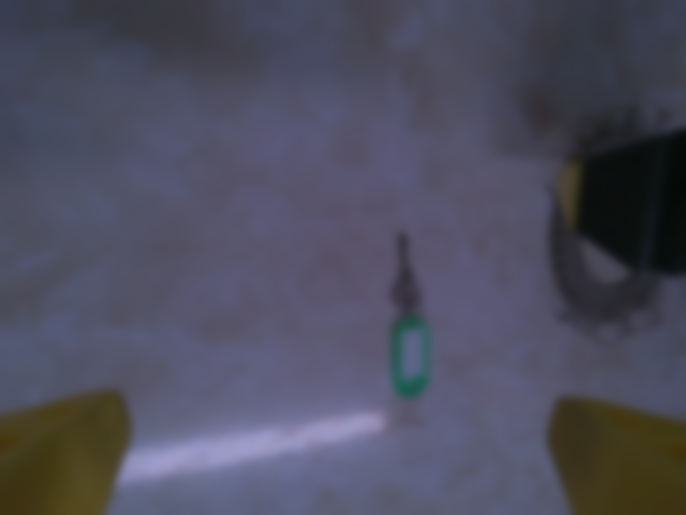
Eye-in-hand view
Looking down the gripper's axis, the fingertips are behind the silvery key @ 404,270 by 13.7 centimetres.
